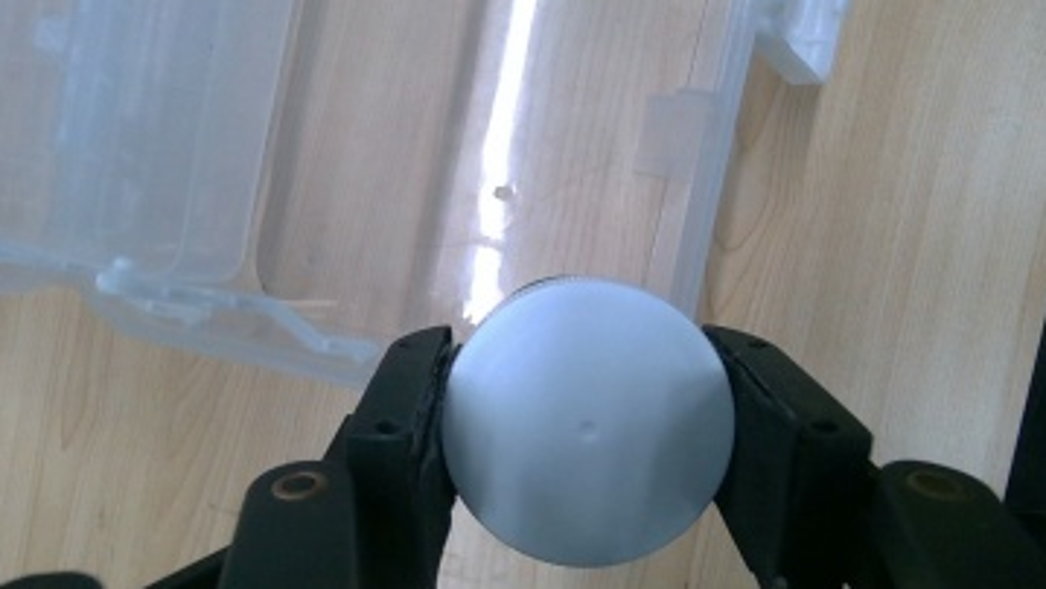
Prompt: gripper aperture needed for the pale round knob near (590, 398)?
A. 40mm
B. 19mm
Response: A

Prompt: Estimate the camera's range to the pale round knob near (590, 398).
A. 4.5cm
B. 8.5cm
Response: B

